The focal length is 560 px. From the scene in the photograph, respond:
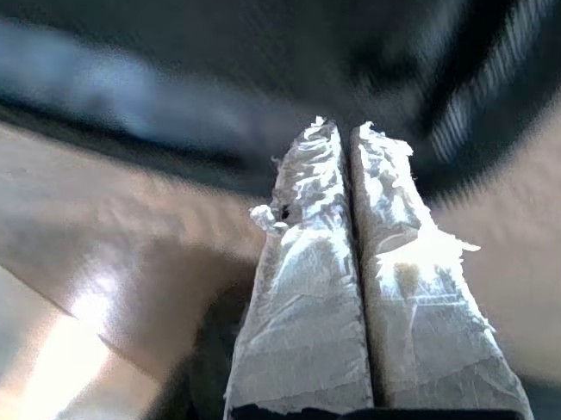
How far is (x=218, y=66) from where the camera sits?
0.32m

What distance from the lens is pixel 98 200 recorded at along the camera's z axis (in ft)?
1.57

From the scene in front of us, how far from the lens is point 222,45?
309mm

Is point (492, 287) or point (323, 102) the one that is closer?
point (323, 102)

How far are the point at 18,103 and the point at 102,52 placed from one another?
10.5cm

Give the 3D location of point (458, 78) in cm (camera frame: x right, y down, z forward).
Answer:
(8.9, -6.6, 27.3)

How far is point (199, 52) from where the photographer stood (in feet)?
1.04

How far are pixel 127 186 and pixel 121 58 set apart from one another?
134 millimetres

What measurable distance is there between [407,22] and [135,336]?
1.823 feet

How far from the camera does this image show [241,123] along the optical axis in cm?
35.2

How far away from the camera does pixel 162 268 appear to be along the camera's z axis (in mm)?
545

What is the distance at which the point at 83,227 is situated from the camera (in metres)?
0.53

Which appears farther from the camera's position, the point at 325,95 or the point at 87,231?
the point at 87,231

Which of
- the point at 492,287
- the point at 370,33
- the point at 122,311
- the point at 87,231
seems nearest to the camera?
the point at 370,33

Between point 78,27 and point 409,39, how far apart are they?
0.650 ft

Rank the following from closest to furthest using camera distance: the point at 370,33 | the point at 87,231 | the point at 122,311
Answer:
the point at 370,33 → the point at 87,231 → the point at 122,311

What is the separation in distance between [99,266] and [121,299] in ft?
0.22

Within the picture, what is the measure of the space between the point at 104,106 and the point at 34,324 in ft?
1.66

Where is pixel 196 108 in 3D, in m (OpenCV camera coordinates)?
(-0.054, -0.065, 0.356)

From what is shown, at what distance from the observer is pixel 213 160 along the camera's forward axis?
0.39 metres

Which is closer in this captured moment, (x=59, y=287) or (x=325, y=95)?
(x=325, y=95)

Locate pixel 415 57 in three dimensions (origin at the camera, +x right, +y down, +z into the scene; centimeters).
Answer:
(6.8, -7.7, 27.4)

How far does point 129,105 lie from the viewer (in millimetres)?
373
